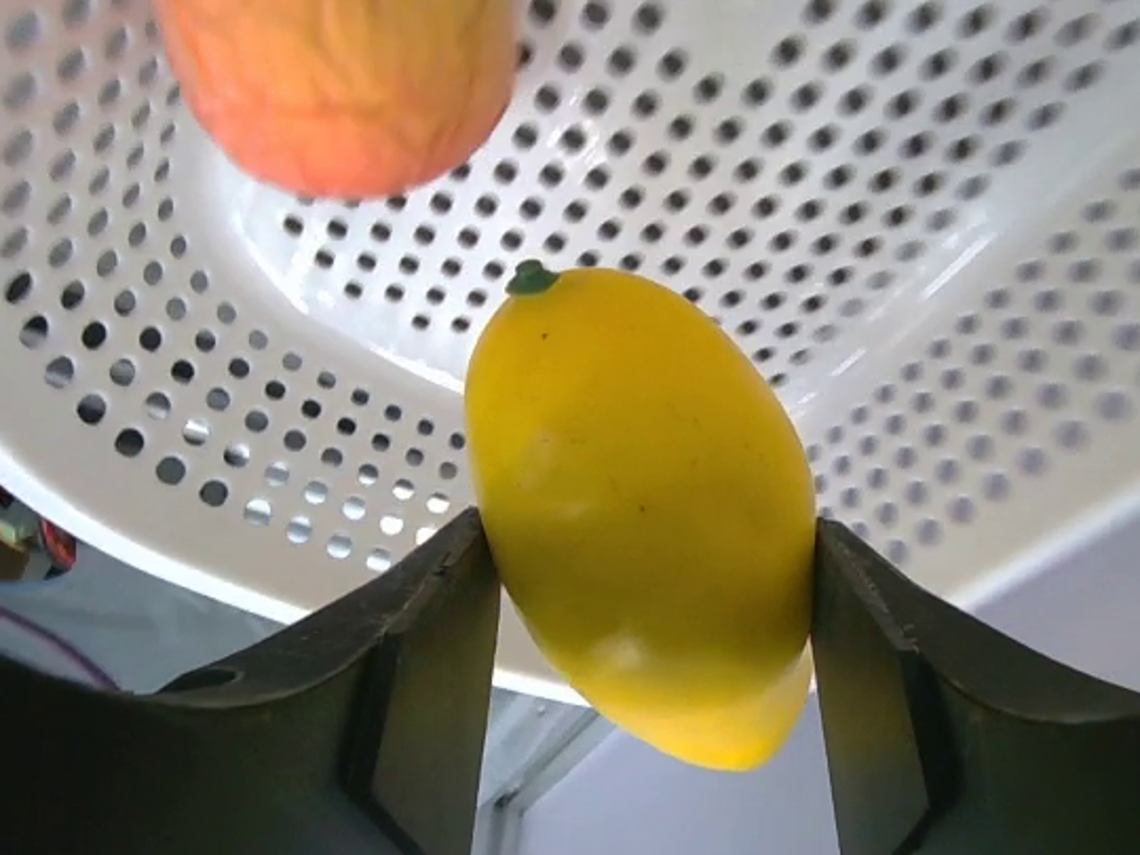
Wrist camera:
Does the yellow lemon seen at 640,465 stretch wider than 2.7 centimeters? Yes
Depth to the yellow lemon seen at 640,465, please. 11.8 centimeters
